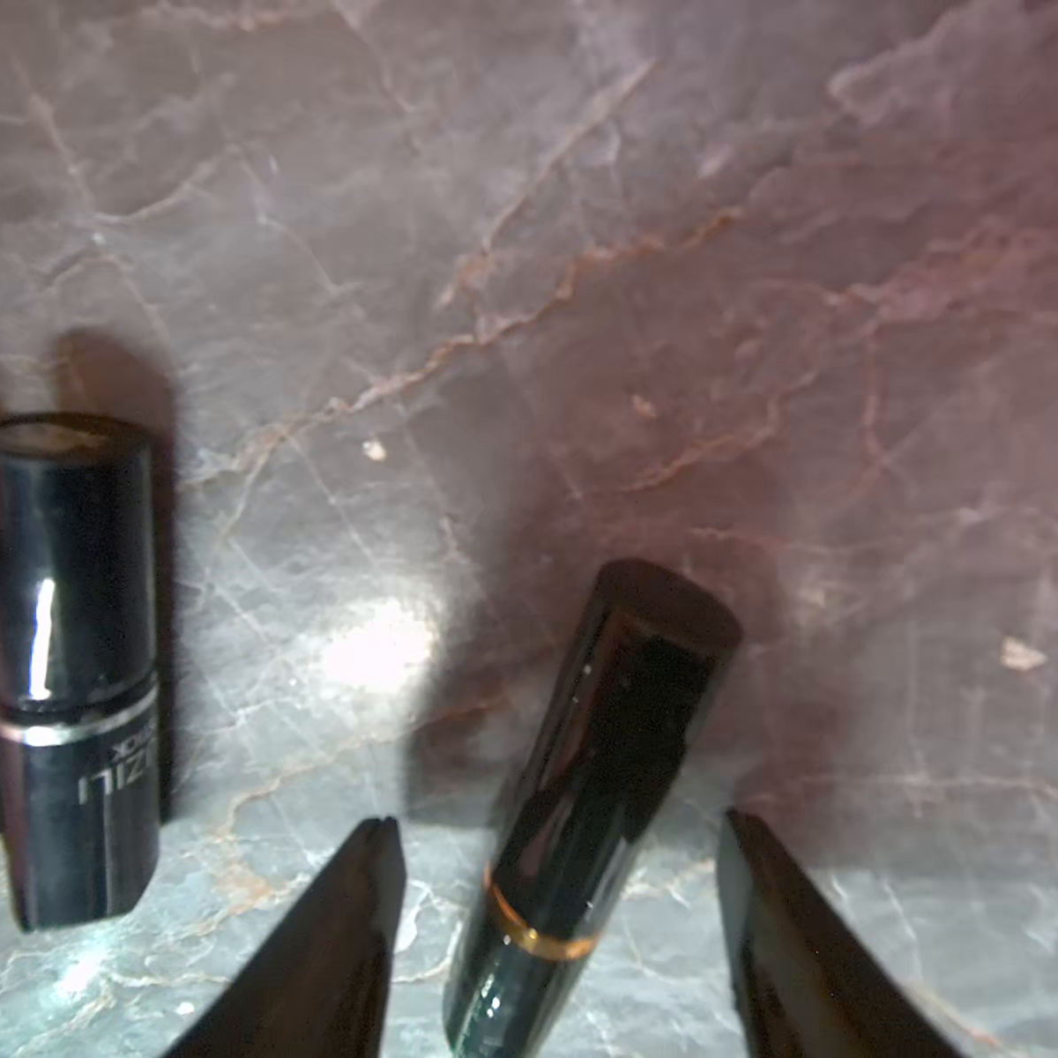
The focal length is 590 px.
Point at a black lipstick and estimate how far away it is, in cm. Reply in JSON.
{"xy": [656, 641], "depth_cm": 7.0}
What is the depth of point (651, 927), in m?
0.11
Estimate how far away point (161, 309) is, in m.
0.08
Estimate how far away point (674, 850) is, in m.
0.10
